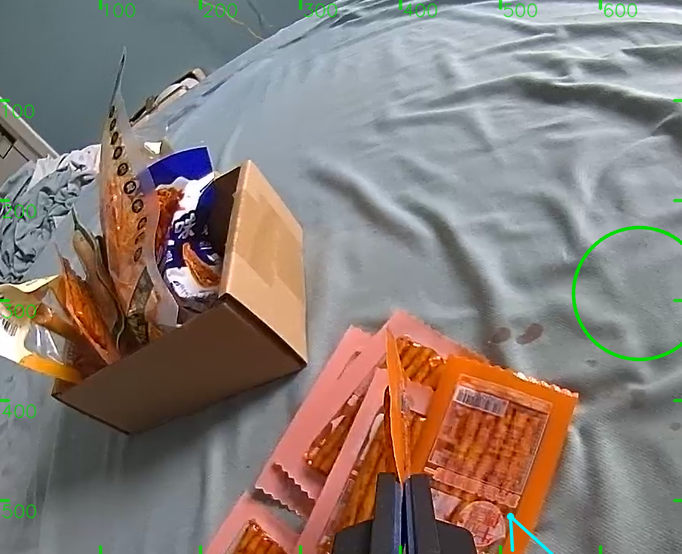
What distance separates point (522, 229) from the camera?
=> ~254 mm
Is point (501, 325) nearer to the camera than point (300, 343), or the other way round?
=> Point (501, 325)
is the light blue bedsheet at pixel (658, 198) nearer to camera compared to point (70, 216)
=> Yes
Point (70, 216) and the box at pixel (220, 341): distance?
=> ~884 mm
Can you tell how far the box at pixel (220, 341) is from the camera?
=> ~246 mm
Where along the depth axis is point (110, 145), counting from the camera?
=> ~258 mm
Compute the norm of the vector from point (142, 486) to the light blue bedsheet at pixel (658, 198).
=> ~385 mm
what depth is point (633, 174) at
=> ~238 mm
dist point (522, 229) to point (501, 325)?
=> ~65 mm
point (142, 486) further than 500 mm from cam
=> No
